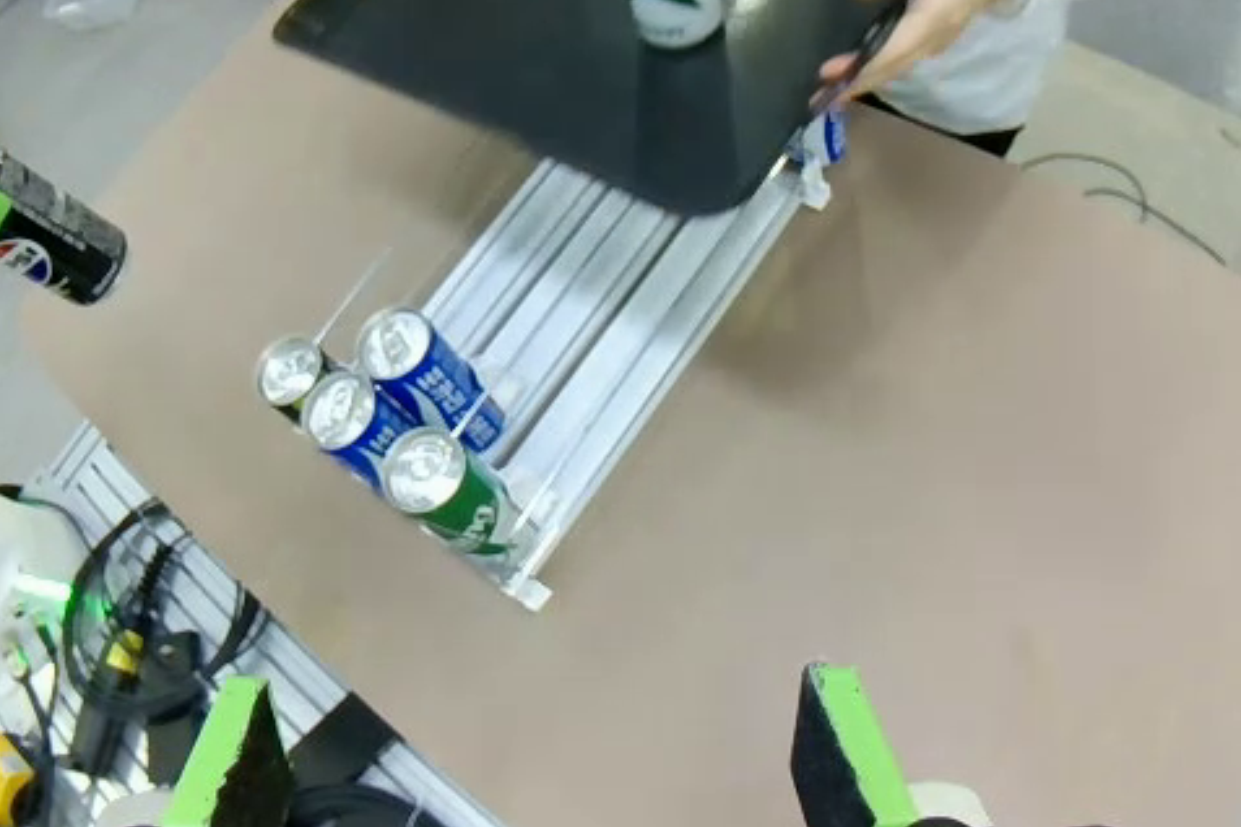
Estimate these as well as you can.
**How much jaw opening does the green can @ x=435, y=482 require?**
about 4.8 cm

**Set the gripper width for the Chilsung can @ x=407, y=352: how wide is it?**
about 4.8 cm

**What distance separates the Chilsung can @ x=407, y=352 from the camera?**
about 57.2 cm

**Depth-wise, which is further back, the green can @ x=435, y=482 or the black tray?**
the black tray

